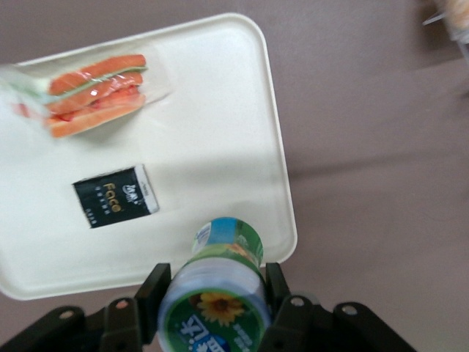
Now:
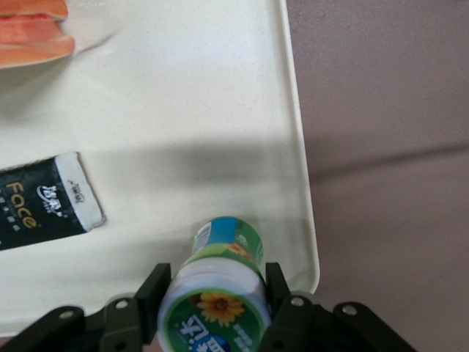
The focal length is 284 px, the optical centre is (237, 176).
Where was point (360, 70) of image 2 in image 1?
[316, 113]
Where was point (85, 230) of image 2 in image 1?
[150, 213]
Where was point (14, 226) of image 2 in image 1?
[105, 211]
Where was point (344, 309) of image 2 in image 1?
on the gripper
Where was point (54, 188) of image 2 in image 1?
[134, 186]
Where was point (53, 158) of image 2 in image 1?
[133, 168]
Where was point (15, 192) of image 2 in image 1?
[109, 189]
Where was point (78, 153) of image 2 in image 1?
[143, 165]
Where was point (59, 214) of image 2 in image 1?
[135, 202]
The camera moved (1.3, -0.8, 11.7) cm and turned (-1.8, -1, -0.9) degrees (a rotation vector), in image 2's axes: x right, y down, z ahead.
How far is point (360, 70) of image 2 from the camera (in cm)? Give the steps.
In image 1: (316, 113)
Lens distortion: small
Without the rotation = (316, 113) rotated by (1.8, 1, 0.9) degrees = (323, 105)
Disparity in x = 323 − 360 = -37 px
Pixels from centre = 323 − 237 = 86 px
Depth = (focal length × move right − pixels from centre × move ahead) / disparity = (284 × 1.3 − 86 × 11.7) / (-37) = (369.2 − 1006.2) / (-37) = -637 / (-37) = 17.2 cm
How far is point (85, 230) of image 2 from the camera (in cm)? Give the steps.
In image 1: (150, 213)
Lens distortion: small
Without the rotation = (150, 213) rotated by (1.8, 1, 0.9) degrees = (155, 202)
Disparity in x = 155 − 85 = 70 px
Pixels from centre = 155 − 237 = -82 px
Depth = (focal length × move right − pixels from centre × move ahead) / disparity = (284 × 1.3 − (-82) × 11.7) / 70 = (369.2 − (-959.4)) / 70 = 1328.6 / 70 = 19.0 cm
